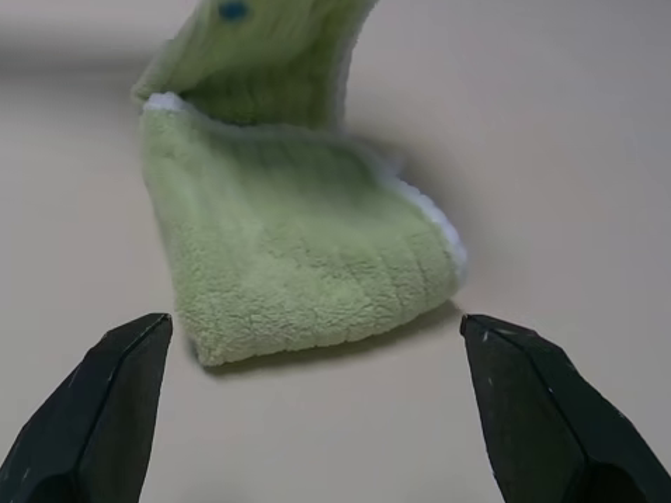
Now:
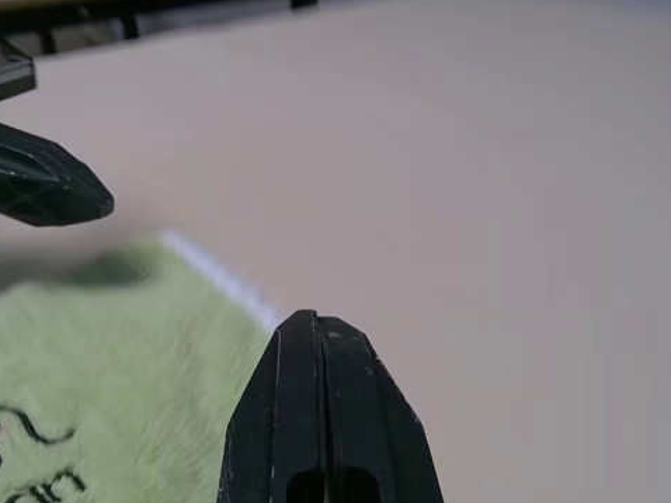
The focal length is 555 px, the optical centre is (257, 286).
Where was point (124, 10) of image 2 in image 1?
out of view
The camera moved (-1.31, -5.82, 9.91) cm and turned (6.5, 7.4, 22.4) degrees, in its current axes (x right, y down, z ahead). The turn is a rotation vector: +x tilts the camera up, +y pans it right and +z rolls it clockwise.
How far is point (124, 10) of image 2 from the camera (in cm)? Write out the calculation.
Same point in image 1: out of view, so can't triangulate
Estimated depth ≈ 110.4 cm
